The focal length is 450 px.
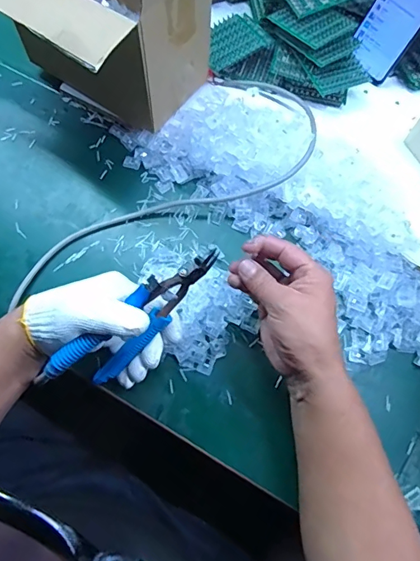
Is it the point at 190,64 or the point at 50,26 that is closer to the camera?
the point at 50,26

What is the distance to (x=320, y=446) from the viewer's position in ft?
1.34

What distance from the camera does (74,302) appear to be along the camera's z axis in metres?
0.42

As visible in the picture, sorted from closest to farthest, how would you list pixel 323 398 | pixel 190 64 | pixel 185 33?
1. pixel 323 398
2. pixel 185 33
3. pixel 190 64

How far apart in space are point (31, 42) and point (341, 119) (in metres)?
0.43

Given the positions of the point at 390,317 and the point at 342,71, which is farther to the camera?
the point at 342,71

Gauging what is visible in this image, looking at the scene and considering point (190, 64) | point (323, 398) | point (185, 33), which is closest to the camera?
point (323, 398)

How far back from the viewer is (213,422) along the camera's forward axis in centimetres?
49.3

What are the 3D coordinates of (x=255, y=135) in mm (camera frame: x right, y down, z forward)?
(55, -178, 536)

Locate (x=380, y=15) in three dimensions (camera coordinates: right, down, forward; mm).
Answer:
(228, -355, 579)

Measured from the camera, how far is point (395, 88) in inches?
24.89

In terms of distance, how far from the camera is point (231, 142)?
0.54 m

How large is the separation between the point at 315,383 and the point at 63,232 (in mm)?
331

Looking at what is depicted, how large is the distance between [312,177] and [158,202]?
7.48 inches

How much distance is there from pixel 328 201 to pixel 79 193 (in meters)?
0.30

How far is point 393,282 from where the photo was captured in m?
0.50

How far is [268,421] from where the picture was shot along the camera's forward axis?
19.45 inches

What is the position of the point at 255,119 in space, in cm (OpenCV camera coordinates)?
(5.7, -20.4, 55.3)

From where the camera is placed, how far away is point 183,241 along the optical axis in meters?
0.54

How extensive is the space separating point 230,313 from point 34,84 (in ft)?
1.38

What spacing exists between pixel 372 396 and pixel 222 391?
161mm

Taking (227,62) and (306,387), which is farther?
(227,62)

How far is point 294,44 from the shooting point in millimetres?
585
